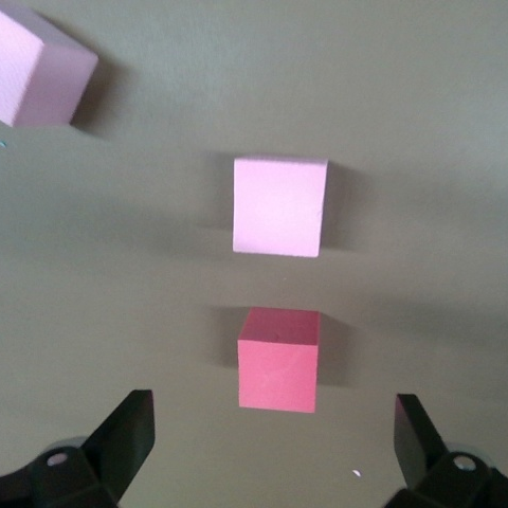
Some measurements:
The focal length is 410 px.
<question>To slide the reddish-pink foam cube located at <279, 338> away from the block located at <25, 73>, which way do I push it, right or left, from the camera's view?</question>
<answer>right</answer>
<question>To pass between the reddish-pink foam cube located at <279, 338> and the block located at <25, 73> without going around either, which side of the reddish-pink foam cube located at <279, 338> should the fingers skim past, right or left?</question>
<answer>left</answer>
